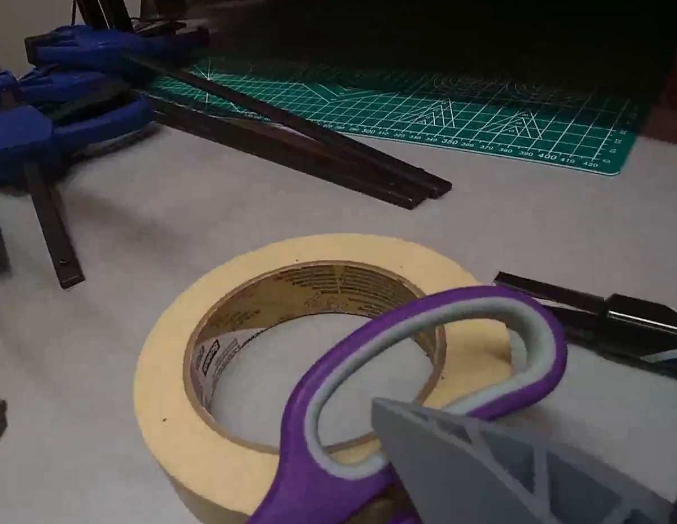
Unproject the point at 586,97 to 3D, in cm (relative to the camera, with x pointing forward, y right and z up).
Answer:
(32.2, 13.9, 9.0)

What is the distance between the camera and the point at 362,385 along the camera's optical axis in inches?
7.46

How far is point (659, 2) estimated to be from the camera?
0.42 meters

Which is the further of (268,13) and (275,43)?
(268,13)

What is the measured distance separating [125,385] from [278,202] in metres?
0.13

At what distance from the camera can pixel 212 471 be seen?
141mm

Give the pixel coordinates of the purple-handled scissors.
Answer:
(336,447)

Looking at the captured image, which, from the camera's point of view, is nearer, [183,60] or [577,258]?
[577,258]

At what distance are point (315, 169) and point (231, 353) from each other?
132 millimetres

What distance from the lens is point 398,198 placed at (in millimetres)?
268

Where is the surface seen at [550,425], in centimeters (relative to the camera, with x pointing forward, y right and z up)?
(16.9, 6.2, -4.7)

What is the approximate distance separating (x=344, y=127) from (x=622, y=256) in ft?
0.59

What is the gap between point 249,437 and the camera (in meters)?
0.18

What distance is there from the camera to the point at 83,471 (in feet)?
0.56

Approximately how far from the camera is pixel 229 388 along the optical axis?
7.68 inches

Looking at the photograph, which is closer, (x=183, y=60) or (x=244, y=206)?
(x=244, y=206)

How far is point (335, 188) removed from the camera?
290mm
